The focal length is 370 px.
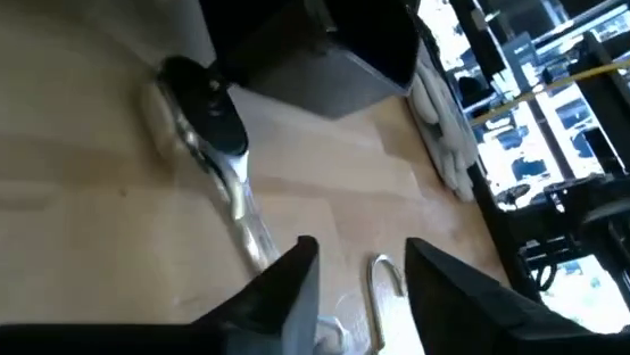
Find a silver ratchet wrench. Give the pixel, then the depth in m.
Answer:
[217, 148], 0.133 m

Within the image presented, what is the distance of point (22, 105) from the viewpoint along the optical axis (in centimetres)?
10.6

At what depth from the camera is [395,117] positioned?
1.179 feet

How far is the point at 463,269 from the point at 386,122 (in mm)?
266

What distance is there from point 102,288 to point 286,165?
0.348ft

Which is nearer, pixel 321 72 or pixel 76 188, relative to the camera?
pixel 76 188

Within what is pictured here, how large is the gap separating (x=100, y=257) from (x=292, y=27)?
94mm

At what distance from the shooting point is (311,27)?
12.5 cm

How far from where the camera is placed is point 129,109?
0.133 meters

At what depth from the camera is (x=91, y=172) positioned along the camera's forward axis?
0.114 m

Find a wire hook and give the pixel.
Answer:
(374, 303)

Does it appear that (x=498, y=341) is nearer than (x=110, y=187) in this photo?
Yes

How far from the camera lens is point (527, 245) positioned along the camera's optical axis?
0.496m

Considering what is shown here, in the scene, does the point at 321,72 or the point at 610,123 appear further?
the point at 610,123

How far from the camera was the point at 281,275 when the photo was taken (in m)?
0.075

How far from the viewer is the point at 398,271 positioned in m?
0.244

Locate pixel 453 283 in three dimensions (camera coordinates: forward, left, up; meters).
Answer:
(0.072, -0.027, -0.021)

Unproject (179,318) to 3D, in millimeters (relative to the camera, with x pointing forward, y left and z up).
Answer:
(117, 43, -45)

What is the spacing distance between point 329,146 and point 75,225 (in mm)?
155
